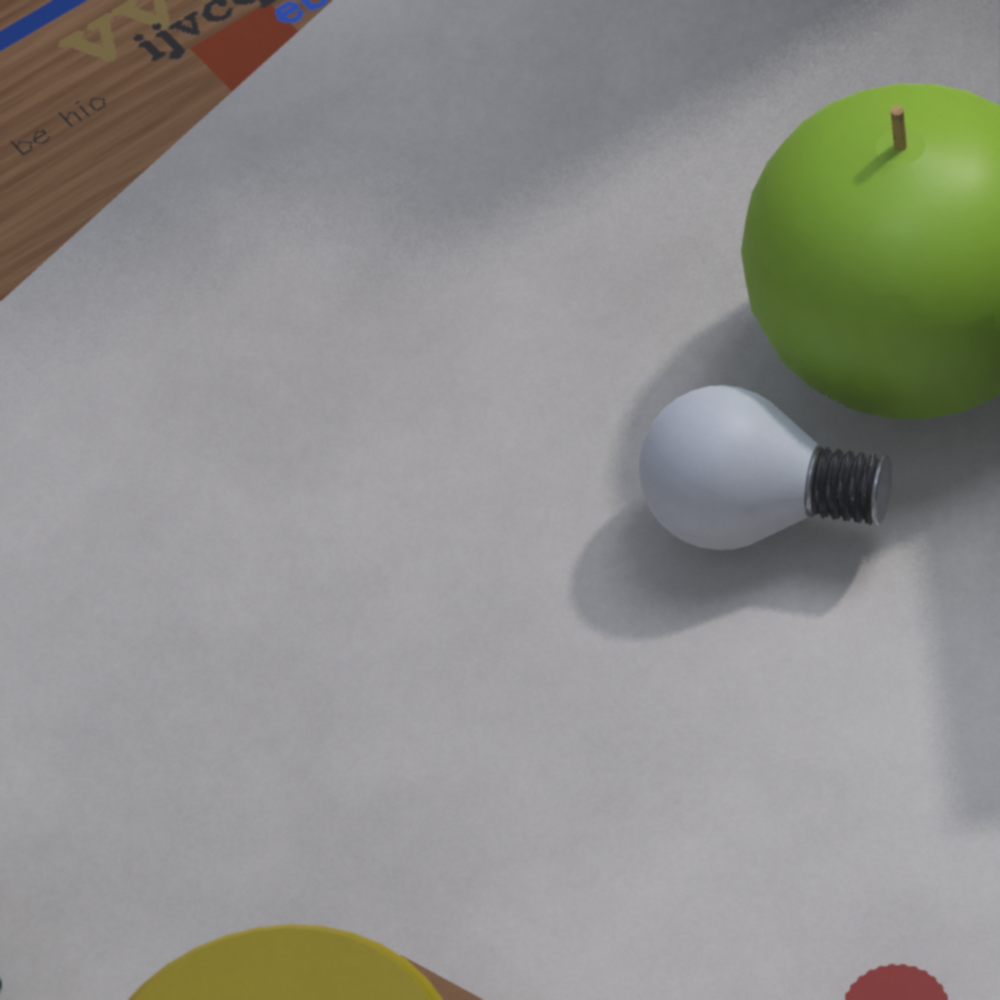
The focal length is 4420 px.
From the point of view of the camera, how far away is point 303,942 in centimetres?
64.9

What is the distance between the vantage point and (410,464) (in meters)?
0.887

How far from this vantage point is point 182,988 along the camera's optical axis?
647 mm

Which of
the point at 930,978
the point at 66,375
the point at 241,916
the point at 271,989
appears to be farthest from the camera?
the point at 66,375

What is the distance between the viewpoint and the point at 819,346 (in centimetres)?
84.5

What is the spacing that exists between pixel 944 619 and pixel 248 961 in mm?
236

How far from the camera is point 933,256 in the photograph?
2.726 feet

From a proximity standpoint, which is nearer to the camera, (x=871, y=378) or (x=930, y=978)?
(x=930, y=978)

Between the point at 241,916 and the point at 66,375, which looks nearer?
the point at 241,916

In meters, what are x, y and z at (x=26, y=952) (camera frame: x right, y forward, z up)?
(-0.089, 0.828, -0.085)

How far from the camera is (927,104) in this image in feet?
2.780

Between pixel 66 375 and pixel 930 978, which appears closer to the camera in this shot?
pixel 930 978

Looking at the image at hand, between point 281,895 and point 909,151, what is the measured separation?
0.603 feet

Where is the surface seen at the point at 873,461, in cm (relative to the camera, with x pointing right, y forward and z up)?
(7.1, 84.4, 0.7)

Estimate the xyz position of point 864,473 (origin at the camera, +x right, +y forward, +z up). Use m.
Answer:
(0.069, 0.843, 0.005)

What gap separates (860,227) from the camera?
0.834 m

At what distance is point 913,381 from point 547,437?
82mm

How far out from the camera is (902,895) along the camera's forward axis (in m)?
0.809

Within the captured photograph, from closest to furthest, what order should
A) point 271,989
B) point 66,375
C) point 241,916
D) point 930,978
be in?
point 271,989 → point 930,978 → point 241,916 → point 66,375

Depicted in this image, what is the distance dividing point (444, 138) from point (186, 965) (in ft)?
1.074

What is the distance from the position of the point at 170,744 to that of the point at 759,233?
0.493ft

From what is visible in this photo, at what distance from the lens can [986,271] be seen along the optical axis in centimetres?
83.3

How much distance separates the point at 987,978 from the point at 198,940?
0.147 m
